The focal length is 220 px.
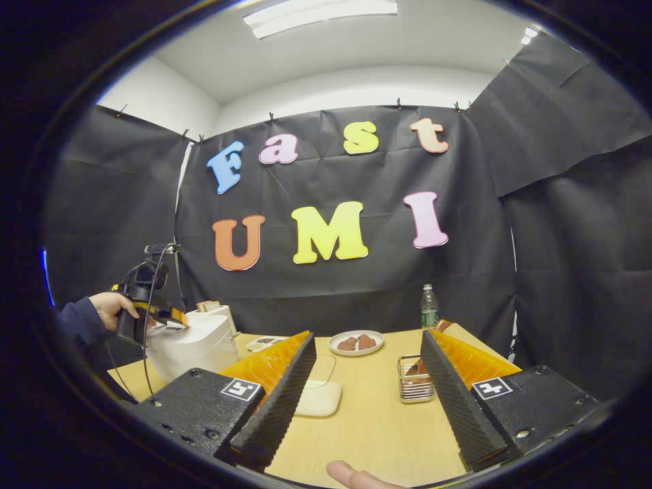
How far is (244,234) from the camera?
1.09 metres

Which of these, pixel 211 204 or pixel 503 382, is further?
pixel 211 204

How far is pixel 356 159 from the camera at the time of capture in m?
1.09

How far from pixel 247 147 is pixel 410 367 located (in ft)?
4.66

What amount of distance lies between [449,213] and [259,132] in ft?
4.08

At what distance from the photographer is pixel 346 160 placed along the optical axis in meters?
1.10

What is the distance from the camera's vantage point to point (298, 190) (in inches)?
43.68

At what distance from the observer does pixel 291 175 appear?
1121 mm

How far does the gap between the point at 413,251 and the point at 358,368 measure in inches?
24.96

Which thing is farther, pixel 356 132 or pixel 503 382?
pixel 356 132

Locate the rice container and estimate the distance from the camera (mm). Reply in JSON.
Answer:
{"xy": [318, 397], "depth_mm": 384}

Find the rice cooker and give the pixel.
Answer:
(191, 346)

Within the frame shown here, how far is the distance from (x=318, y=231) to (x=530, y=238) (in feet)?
3.39

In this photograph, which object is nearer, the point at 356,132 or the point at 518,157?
the point at 518,157

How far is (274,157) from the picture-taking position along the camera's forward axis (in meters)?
1.14

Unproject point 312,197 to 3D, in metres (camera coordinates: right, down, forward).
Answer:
(-0.077, -0.269, 1.097)

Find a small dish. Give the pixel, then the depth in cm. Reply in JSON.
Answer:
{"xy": [262, 341], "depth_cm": 79.9}

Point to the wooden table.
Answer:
(371,421)

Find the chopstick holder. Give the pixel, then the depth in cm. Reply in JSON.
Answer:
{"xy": [415, 379], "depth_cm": 32.0}

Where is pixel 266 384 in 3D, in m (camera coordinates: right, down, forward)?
(-0.032, 0.074, 0.081)

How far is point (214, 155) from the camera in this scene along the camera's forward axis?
1.17m

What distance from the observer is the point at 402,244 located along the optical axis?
3.140ft
